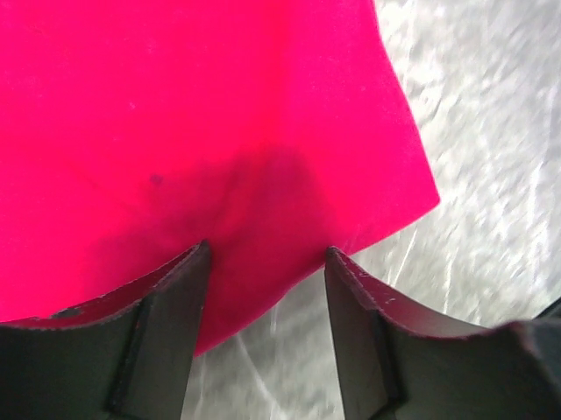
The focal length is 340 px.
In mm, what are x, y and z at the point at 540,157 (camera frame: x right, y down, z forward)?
(206, -43, 268)

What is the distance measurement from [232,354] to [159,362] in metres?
0.080

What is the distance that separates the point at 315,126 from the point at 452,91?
0.113m

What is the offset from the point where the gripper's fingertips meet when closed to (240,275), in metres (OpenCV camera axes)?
(-0.012, 0.012, 0.012)

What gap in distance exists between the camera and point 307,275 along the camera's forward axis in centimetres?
17.8

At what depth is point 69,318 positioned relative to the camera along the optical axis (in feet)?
0.231

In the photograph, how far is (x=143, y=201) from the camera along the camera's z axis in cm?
14.1

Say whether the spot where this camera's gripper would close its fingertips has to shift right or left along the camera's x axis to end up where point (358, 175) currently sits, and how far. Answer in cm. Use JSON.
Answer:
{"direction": "right", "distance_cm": 4.9}

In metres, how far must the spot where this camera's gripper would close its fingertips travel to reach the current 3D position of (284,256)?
0.023

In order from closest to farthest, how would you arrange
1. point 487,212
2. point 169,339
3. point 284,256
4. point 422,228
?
point 169,339 < point 284,256 < point 422,228 < point 487,212

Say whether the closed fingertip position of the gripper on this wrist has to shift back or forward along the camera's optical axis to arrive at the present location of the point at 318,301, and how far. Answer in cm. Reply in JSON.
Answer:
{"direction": "forward", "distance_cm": 3.6}

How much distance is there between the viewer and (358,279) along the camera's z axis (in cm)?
10.3

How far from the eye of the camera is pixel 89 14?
0.423ft

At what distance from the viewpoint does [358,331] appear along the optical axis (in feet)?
0.282

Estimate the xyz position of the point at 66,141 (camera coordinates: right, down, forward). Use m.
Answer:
(-0.080, -0.027, 0.128)

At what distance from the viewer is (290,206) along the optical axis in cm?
16.9

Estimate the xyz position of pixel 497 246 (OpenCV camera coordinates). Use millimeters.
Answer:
(161, 25, 251)

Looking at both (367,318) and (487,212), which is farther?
(487,212)

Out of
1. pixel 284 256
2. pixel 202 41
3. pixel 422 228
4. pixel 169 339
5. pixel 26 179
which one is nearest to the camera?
pixel 169 339

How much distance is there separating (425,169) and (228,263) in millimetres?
134

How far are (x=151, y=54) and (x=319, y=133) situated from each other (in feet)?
0.273

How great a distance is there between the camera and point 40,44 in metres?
0.124

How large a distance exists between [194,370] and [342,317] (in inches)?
3.43

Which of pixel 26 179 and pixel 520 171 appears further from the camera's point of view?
pixel 520 171

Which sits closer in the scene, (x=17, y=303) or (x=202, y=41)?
(x=17, y=303)

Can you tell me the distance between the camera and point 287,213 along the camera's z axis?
168 millimetres
